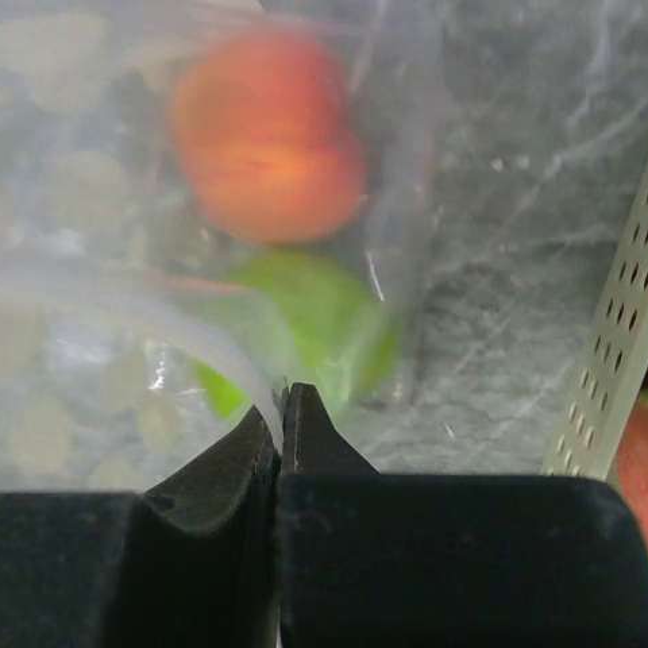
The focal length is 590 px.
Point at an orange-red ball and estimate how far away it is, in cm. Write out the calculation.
Position in the image: (269, 135)
Opposite edges: (177, 161), (348, 116)
Apparent span = sqrt((348 - 177)^2 + (161 - 116)^2) = 177 px
Actual span ≈ 8.2 cm
Distance from the camera = focal length * actual span / apparent span = 590 * 8.2 / 177 = 27.3 cm
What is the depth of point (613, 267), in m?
0.238
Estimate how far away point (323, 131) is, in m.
0.263
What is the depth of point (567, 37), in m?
0.235
